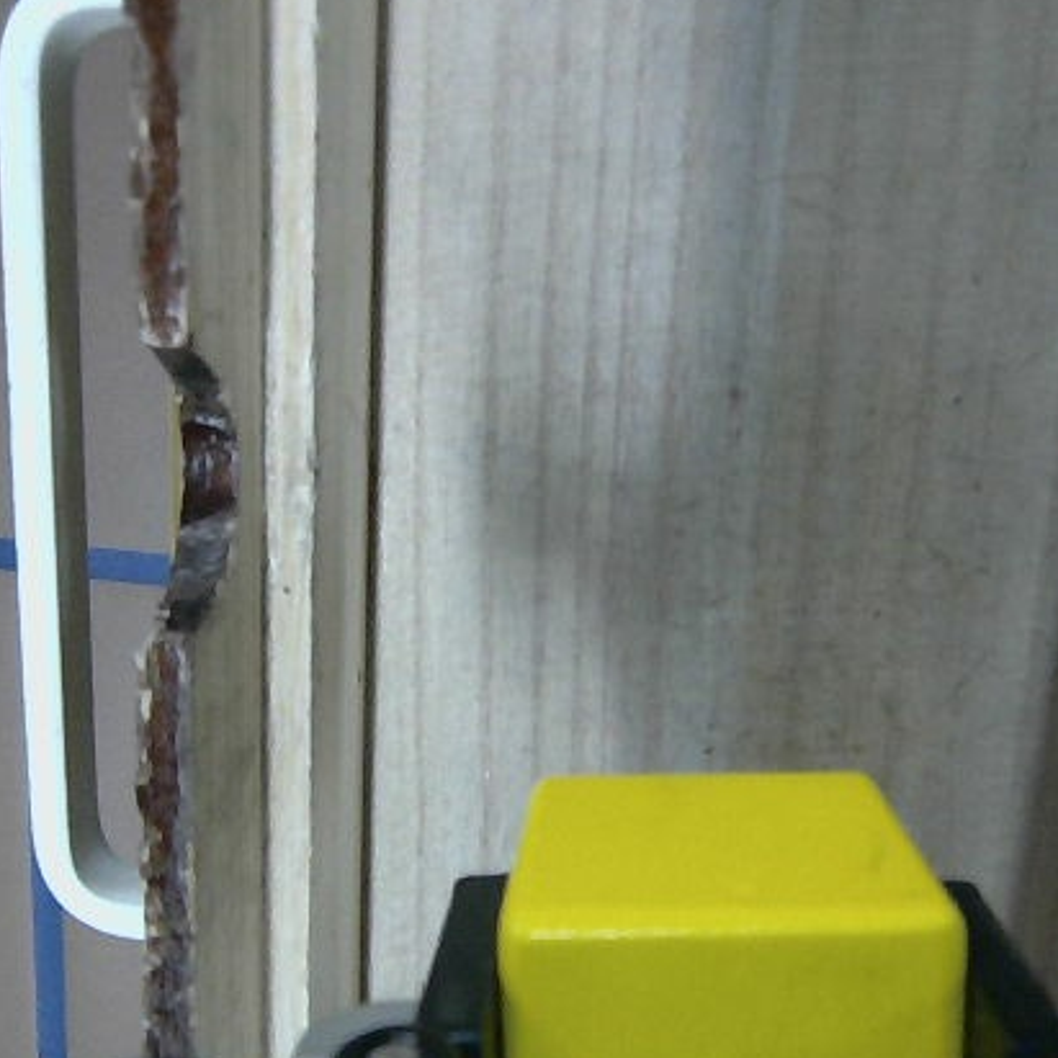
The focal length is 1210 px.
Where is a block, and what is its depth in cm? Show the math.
Position in the image: (732, 946)
Edge pixels: (500, 974), (961, 974)
Span in the image = 961 - 500 = 461 px
True span ≈ 5.0 cm
Distance = focal length × true span / span in the image = 1210 × 5.0 / 461 = 13.1 cm
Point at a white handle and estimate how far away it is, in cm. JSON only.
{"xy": [73, 3], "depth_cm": 18.7}
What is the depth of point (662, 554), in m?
0.242
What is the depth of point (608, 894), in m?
0.136
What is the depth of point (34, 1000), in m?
0.410
